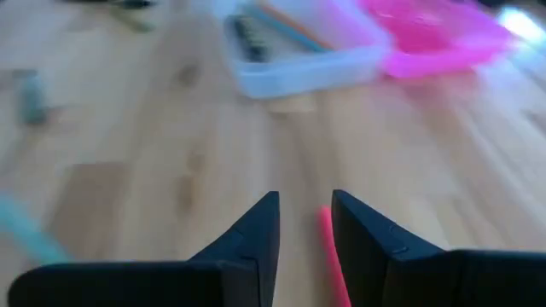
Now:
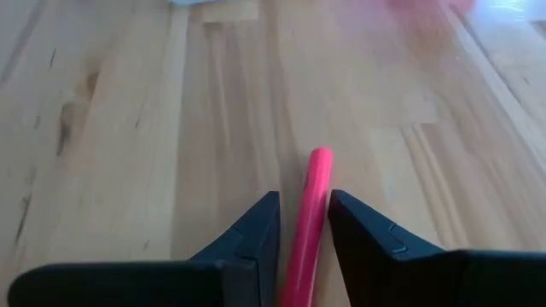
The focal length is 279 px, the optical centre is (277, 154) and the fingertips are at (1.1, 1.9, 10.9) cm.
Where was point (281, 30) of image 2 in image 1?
[332, 119]
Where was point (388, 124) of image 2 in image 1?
[421, 195]
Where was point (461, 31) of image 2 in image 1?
[470, 122]
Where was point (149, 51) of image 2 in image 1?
[237, 136]
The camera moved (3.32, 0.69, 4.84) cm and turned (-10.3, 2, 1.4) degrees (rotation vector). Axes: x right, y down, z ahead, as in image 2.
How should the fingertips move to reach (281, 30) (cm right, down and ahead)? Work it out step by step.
In image 1: (332, 119)
Lens distortion: small
Corrected for the turn = (332, 119) rotated by (10.3, -2, -1.4) degrees = (322, 65)
Shift in x = 322 - 281 = 41 px
Pixels from centre = 322 - 277 = 45 px
Depth = (focal length * move right - pixels from centre * move ahead) / shift = (279 * 3.32 - 45 * 4.84) / 41 = (926.28 - 217.8) / 41 = 708.48 / 41 = 17.3 cm
Right of the camera = (x - centre x) * depth / focal length = (281 - 277) * 17.3 / 279 = 0.2 cm
Down from the camera = (y - centre y) * depth / focal length = (30 - 154) * 17.3 / 279 = -7.7 cm
Offset = (right, down, depth) - fingertips = (0.2, -7.7, 17.3) - (1.1, 1.9, 10.9) = (-0.9, -9.6, 6.4) cm
Is that point where the fingertips would close? no
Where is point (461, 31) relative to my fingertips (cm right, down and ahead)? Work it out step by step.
In image 1: (470, 122)
Lens distortion: small
Corrected for the turn = (470, 122) rotated by (10.3, -2, -1.4) degrees = (462, 66)
Shift in y = 66 - 31 = 35 px
Pixels from centre = 66 - 154 = -88 px
Depth = (focal length * move down - pixels from centre * move ahead) / shift = (279 * 0.69 - (-88) * 4.84) / 35 = (192.51 - (-425.92)) / 35 = 618.43 / 35 = 17.7 cm
Right of the camera ≈ 11.9 cm
Down from the camera ≈ -8.0 cm
Offset = (right, down, depth) - fingertips = (11.9, -8.0, 17.7) - (1.1, 1.9, 10.9) = (10.8, -9.9, 6.8) cm
Is that point where the fingertips would close? no
